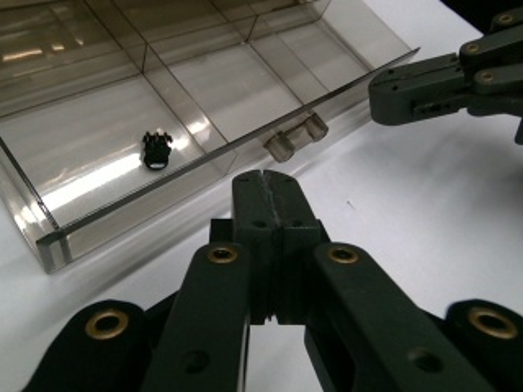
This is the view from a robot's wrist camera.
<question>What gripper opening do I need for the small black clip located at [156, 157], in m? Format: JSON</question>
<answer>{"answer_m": 0.011}</answer>
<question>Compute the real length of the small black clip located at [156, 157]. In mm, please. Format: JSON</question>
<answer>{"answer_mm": 15}</answer>
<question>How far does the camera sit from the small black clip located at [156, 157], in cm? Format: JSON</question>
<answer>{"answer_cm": 14.5}</answer>
